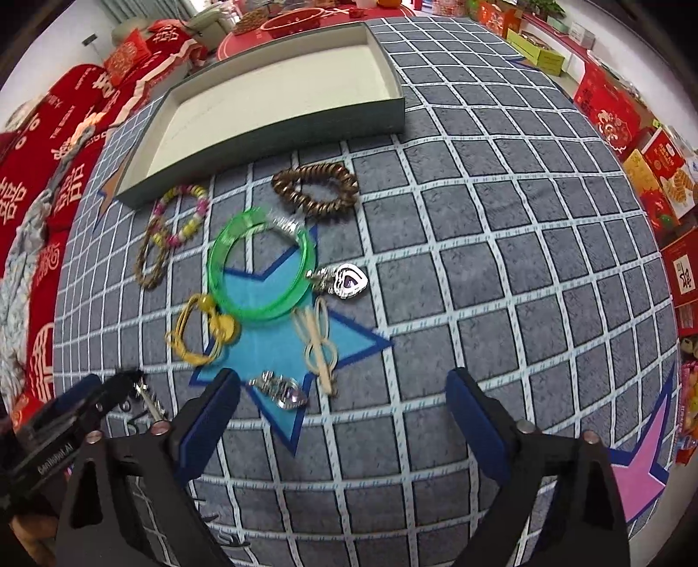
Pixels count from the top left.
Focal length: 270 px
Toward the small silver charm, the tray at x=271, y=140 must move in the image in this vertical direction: down.
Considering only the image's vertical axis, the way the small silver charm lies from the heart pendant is down.
